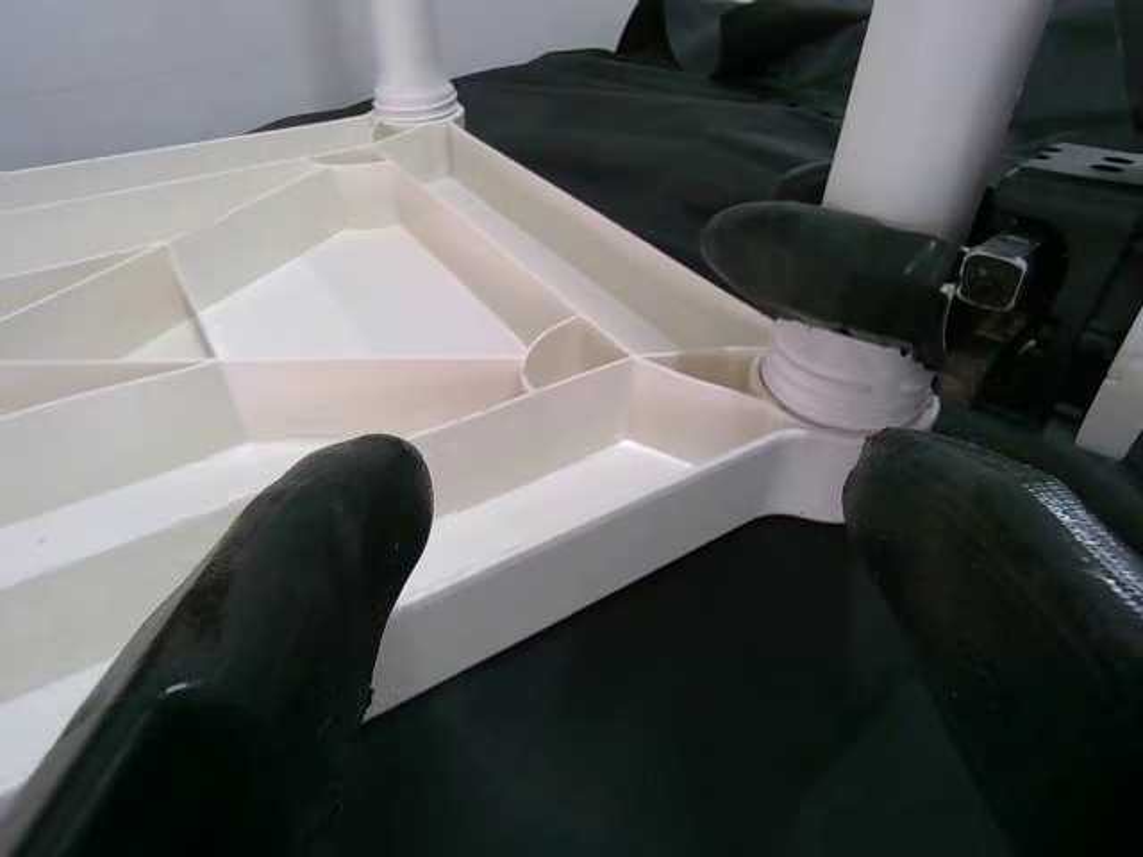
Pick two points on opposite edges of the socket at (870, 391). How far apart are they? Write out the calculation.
True size ≈ 4.9 cm
Edge pixels: (758, 361), (934, 408)
Size in pixels = √((934 − 758)² + (408 − 361)²) = 182 px
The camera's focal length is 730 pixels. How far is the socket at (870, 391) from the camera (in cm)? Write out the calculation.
Distance = focal length × true size ÷ size in pixels = 730 × 4.9 ÷ 182 = 19.7 cm
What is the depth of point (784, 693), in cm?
18.4
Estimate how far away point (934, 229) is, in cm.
16.4
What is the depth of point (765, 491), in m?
0.21
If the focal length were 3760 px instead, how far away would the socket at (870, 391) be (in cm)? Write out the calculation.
Distance = focal length × true size ÷ size in pixels = 3760 × 4.9 ÷ 182 = 101.2 cm
